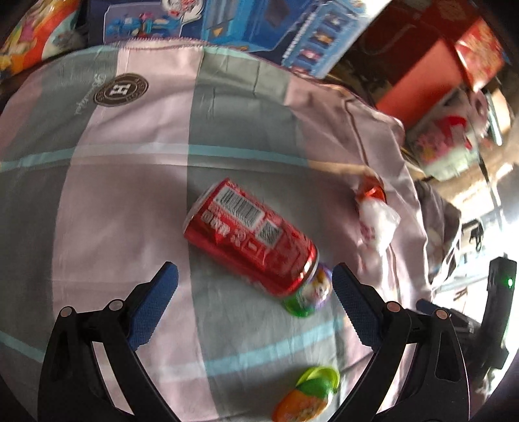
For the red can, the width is 51 millimeters.
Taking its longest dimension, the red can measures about 93 millimeters.
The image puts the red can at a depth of 127 millimeters.
